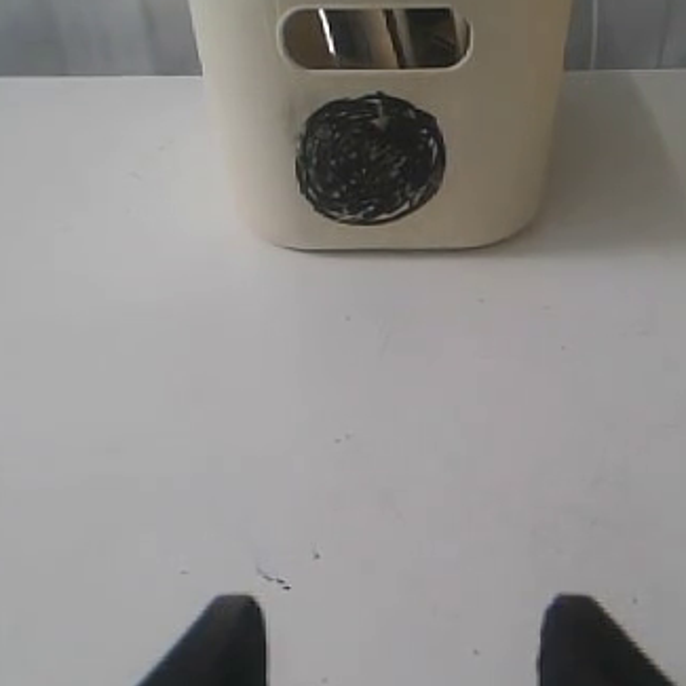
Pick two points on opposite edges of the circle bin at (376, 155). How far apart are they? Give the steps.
Real size ≈ 15.5 cm
Edge pixels: (207, 90), (558, 90)
Size in pixels = 558 - 207 = 351 px
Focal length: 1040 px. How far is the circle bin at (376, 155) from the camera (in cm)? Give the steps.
Distance = focal length × real size / size in pixels = 1040 × 15.5 / 351 = 45.9 cm
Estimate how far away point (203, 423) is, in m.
0.400
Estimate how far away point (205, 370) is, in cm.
42.9
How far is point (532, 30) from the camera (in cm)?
43.0
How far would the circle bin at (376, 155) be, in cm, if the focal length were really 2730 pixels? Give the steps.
Distance = focal length × real size / size in pixels = 2730 × 15.5 / 351 = 120.6 cm
